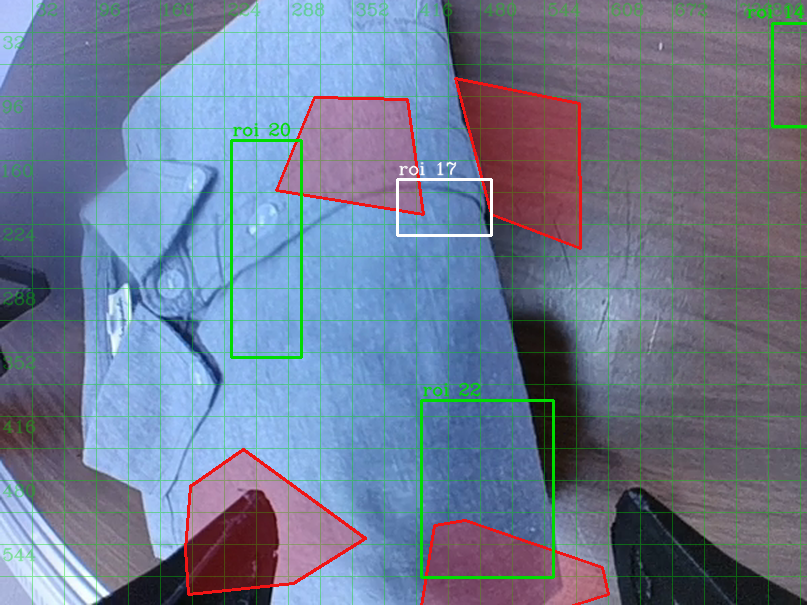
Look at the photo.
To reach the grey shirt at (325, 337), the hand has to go left.
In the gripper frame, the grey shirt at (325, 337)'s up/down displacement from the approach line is 2.4 centimetres up.
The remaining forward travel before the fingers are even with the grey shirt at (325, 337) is 4.2 centimetres.
